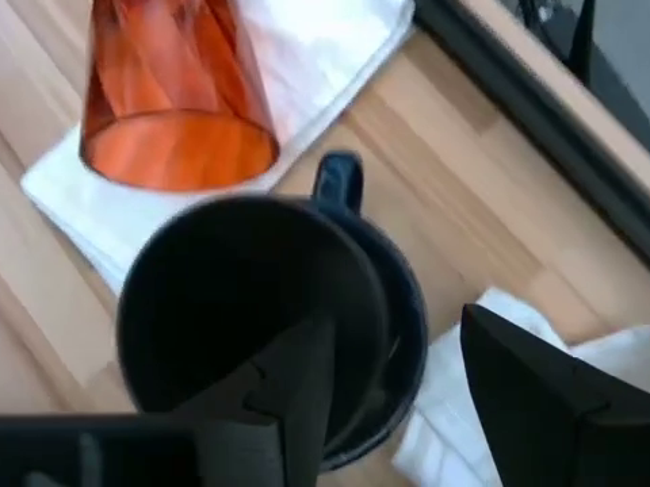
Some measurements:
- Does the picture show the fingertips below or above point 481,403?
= above
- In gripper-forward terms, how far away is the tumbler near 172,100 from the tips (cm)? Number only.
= 9.1
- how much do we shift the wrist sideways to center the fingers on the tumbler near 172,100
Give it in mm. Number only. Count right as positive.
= -89
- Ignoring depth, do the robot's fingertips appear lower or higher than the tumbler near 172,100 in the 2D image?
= lower
